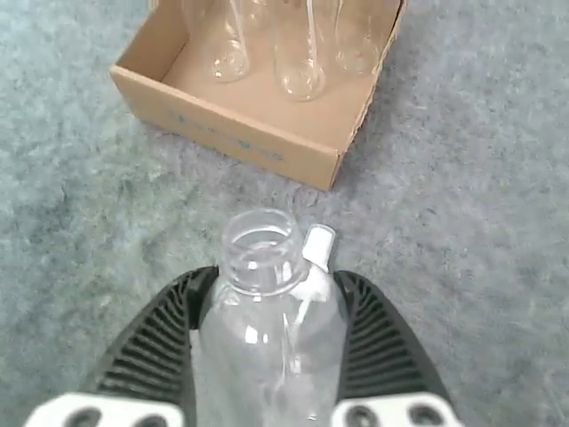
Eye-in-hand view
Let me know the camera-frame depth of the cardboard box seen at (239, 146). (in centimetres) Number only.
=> 27.1
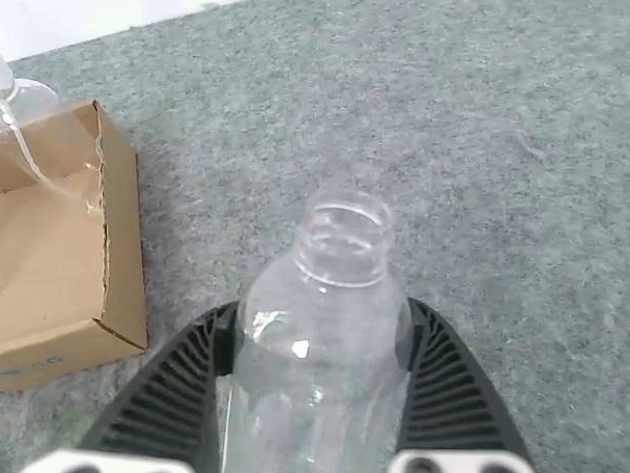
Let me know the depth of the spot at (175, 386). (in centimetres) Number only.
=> 9.8
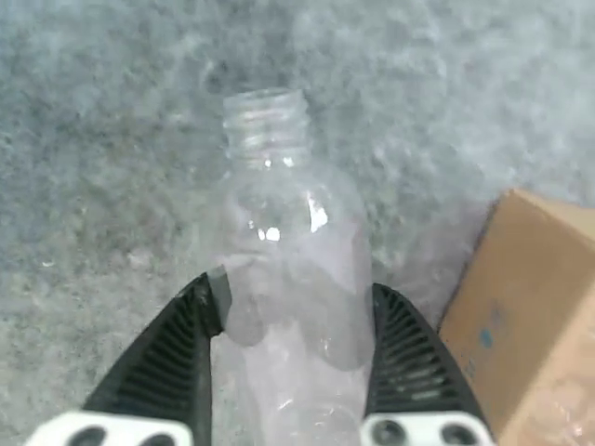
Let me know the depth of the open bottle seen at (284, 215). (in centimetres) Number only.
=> 13.9
